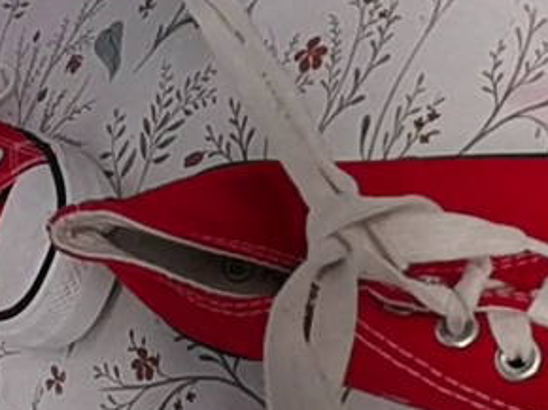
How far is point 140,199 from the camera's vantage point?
194 mm

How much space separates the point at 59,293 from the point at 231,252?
7.7cm

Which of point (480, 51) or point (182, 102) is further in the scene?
point (182, 102)

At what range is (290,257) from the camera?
0.582 ft

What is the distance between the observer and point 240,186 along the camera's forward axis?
196 millimetres

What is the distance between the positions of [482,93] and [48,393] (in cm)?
21.2

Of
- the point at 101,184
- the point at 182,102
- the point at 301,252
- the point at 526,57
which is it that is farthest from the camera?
the point at 182,102

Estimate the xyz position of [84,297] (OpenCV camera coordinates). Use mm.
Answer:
(-67, 34, 221)

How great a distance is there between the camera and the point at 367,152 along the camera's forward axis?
0.220 meters

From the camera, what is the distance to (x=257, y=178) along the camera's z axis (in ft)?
0.644

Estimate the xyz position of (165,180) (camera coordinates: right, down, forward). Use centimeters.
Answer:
(-4.4, -1.0, 26.1)

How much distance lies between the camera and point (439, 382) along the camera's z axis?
0.436ft

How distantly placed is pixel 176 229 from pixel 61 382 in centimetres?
12.1

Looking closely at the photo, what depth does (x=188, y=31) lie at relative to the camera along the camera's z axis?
280 millimetres

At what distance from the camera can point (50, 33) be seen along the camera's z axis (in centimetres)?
33.4

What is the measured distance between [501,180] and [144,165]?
0.511ft

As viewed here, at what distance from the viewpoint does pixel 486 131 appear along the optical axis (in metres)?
0.201

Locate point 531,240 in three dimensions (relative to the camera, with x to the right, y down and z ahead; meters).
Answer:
(0.064, 0.010, 0.151)

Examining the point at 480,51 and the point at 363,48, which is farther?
the point at 363,48

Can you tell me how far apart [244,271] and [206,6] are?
0.233 ft

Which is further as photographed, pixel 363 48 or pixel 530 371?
pixel 363 48

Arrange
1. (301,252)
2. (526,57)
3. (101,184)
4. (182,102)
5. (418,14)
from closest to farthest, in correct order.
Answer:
1. (301,252)
2. (526,57)
3. (418,14)
4. (101,184)
5. (182,102)

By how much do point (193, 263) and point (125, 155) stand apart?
0.121 m
